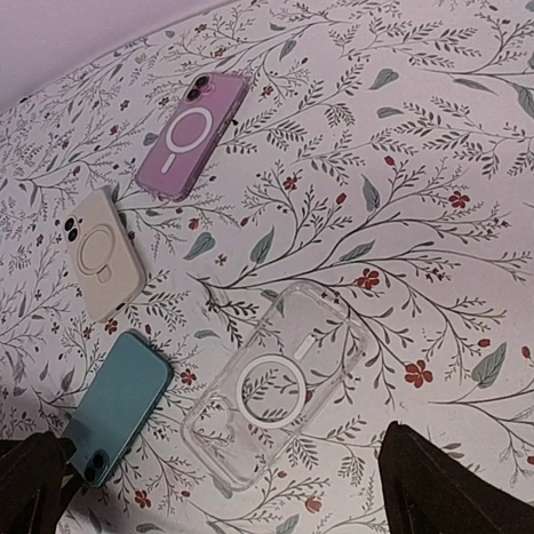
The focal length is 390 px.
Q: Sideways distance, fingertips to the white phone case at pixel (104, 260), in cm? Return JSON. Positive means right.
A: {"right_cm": -11.2}
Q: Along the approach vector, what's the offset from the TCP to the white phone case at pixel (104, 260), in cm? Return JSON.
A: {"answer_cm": 28.7}
